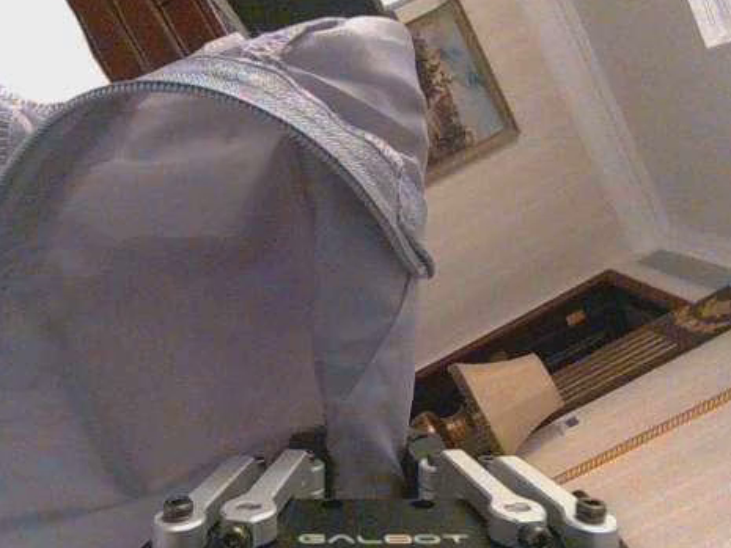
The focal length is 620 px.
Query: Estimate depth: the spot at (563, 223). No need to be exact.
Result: 3.7 m
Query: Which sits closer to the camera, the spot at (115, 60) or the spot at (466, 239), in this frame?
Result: the spot at (115, 60)
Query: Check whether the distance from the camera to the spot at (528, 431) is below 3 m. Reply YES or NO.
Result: YES
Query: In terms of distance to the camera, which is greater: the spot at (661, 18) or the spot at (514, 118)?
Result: the spot at (514, 118)
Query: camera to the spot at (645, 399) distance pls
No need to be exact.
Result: 2.4 m
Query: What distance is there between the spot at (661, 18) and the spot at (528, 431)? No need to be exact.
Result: 1.9 m
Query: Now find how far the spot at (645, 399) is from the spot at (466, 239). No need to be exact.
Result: 1.5 m
